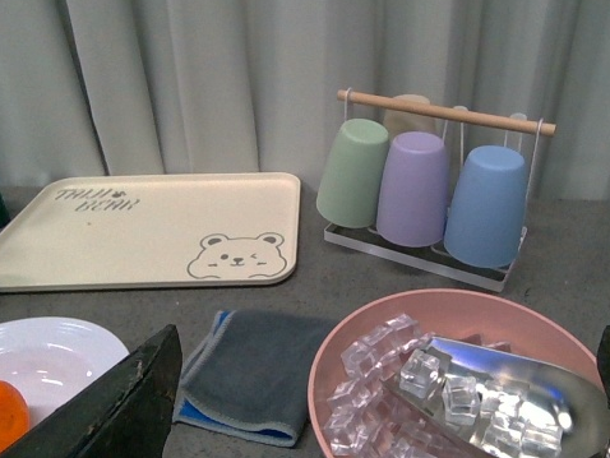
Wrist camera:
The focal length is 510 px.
Camera's-eye view: which sideways move, left or right, would risk hitting the metal scoop at 559,396? Answer: right
After spinning the image a full circle, would the metal scoop at 559,396 lie right or left of centre? Answer: right
